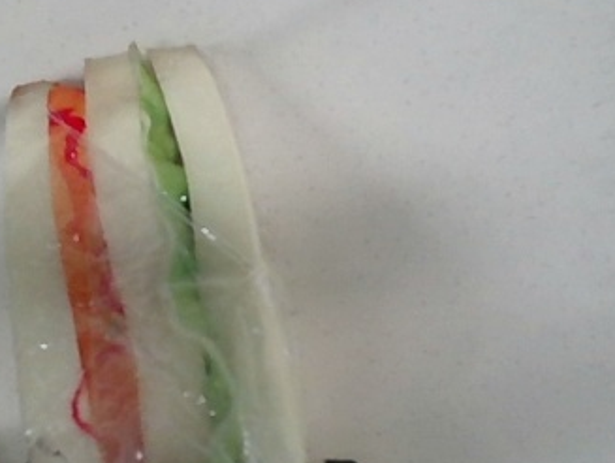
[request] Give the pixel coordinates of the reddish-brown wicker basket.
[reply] I can't tell, because I don't see any reddish-brown wicker basket.
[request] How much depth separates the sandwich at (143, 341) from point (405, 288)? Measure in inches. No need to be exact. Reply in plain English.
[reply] 2 in, approximately.
